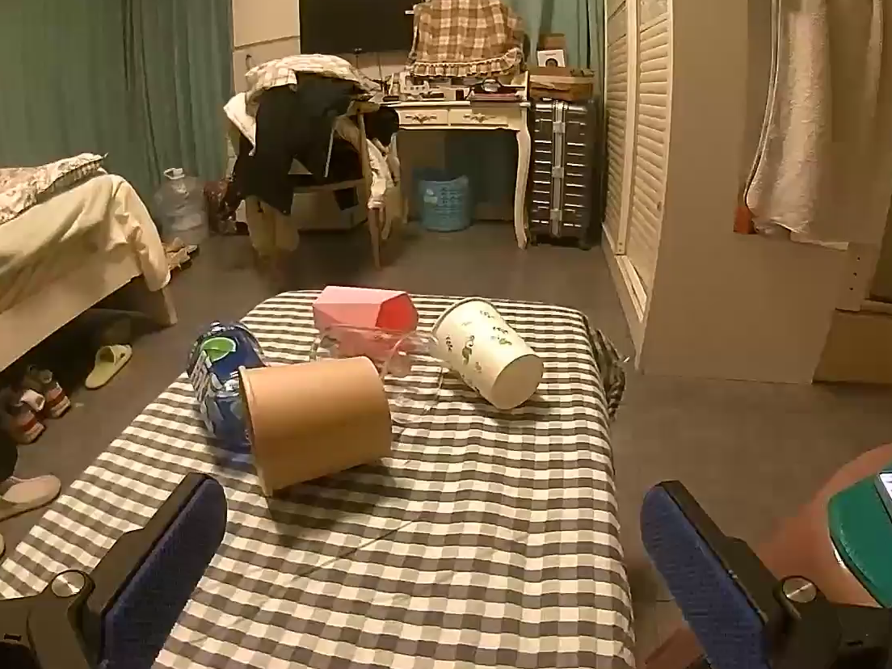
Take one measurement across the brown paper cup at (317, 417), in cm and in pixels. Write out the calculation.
True size ≈ 7.1 cm
Edge pixels: (309, 362), (327, 473)
Size in pixels = √((327 - 309)² + (473 - 362)²) = 112 px
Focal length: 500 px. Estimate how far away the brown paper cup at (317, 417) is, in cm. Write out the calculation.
Depth = focal length × true size / size in pixels = 500 × 7.1 / 112 = 31.7 cm
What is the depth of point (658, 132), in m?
1.336
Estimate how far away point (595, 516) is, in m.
0.286
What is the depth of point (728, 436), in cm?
107.8
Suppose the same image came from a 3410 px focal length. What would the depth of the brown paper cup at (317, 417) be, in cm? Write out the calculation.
Depth = focal length × true size / size in pixels = 3410 × 7.1 / 112 = 216.2 cm
